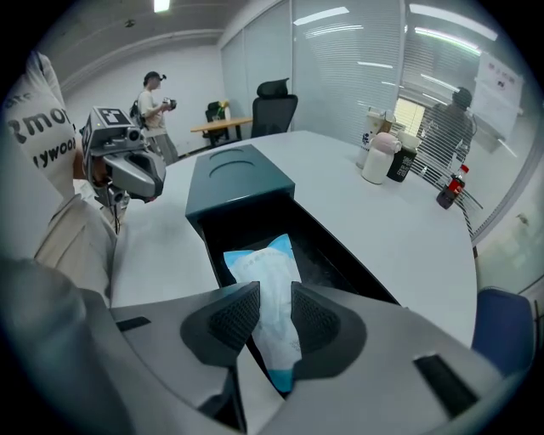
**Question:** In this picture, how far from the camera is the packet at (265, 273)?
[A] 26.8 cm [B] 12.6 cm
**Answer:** B

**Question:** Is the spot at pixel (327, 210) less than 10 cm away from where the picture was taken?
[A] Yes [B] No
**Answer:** B

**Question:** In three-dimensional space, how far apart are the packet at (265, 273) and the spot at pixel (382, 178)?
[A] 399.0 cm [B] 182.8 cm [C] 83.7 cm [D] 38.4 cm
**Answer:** D

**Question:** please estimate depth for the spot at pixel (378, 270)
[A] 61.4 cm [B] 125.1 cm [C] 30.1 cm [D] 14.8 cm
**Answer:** D

